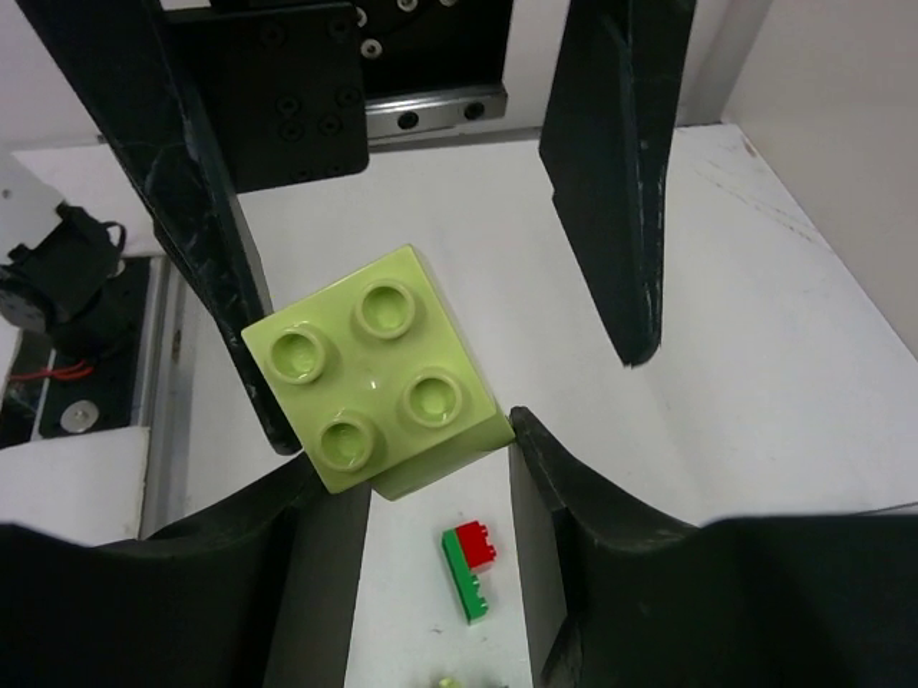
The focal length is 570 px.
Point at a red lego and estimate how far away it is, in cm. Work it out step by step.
Location: (479, 552)
Opposite edges: (468, 524), (484, 565)
Apparent span = sqrt((484 - 468)^2 + (565 - 524)^2) = 44 px
Real span: about 3.1 cm
Depth = focal length * real span / apparent span = 570 * 3.1 / 44 = 40.2 cm
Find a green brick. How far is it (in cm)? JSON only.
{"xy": [370, 373], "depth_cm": 9.5}
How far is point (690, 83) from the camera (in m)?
0.791
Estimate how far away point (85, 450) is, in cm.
46.8
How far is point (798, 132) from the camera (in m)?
0.666
